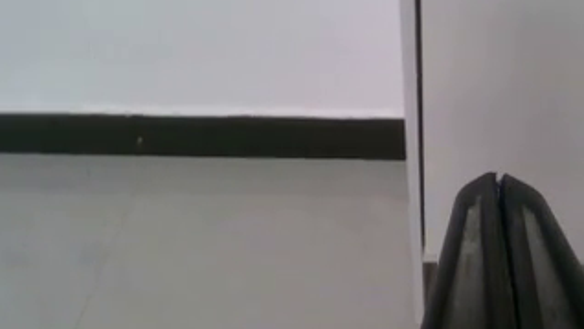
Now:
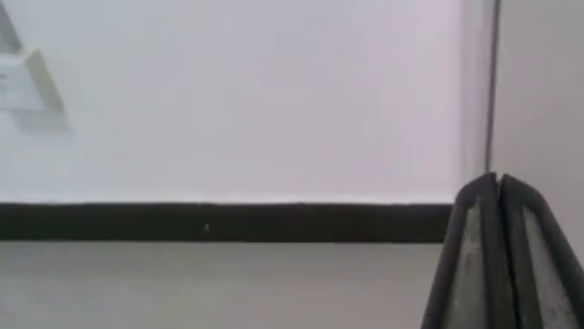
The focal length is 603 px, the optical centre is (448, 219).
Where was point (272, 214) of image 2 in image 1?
[208, 128]
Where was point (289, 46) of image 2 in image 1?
out of view
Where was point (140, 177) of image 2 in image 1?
[53, 85]
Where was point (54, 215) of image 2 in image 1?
out of view
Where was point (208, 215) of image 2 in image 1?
[136, 129]
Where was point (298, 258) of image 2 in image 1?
[240, 177]
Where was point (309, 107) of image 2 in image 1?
[236, 6]
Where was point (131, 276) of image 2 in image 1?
[55, 196]
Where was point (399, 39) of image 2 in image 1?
out of view
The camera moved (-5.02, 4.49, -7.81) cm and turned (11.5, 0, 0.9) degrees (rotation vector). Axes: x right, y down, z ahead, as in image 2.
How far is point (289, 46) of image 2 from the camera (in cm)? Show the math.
Same point in image 1: out of view, so can't triangulate
Depth ≈ 65.1 cm
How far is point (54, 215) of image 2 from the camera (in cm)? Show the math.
Same point in image 1: out of view, so can't triangulate
Depth ≈ 76.3 cm
